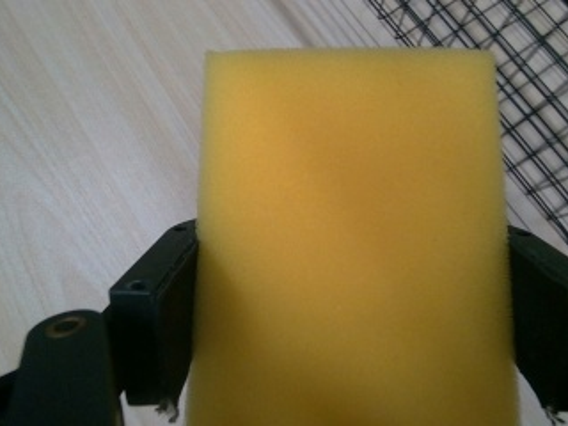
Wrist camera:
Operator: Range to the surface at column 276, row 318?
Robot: Roughly 3.1 inches.
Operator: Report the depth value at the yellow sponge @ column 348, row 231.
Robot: Looks like 3.1 inches.
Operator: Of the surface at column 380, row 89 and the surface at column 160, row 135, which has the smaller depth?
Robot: The surface at column 380, row 89 is nearer the lens.
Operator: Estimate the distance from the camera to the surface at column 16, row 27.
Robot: Close to 7.7 inches.
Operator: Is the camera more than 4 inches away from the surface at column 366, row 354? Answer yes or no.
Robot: no
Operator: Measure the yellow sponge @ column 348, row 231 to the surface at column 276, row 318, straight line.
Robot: About 0.9 inches apart.
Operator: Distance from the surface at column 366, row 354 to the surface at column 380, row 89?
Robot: It's about 2.1 inches.
